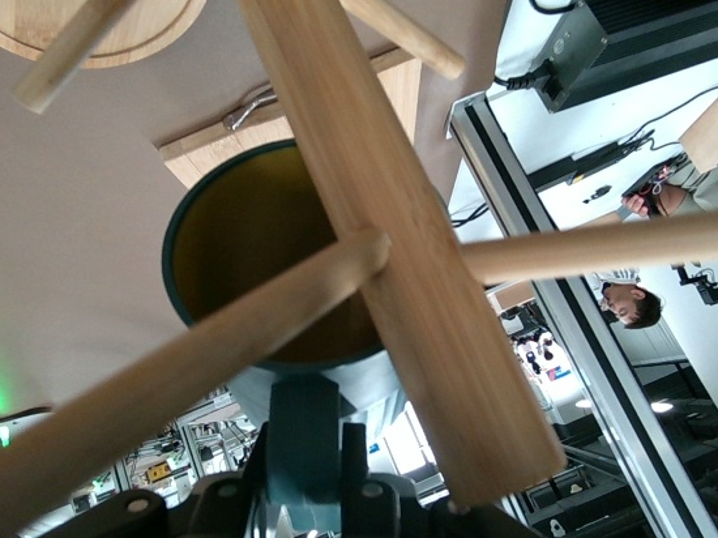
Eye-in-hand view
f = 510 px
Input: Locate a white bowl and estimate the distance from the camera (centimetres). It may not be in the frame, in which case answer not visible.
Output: not visible
